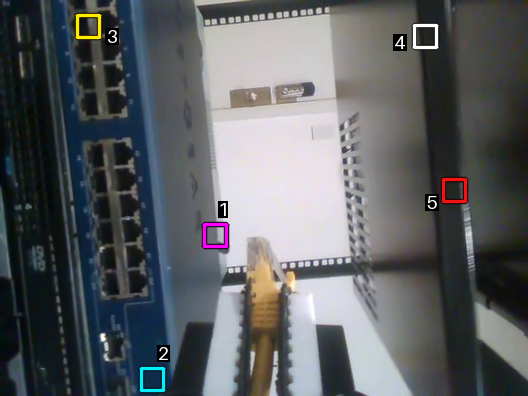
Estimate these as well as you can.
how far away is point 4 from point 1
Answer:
approx. 27.7 cm
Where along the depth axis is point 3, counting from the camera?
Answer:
approx. 26.5 cm
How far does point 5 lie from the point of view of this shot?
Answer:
approx. 25.9 cm
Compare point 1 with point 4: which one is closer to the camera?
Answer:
point 4
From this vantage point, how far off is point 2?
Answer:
approx. 27.4 cm
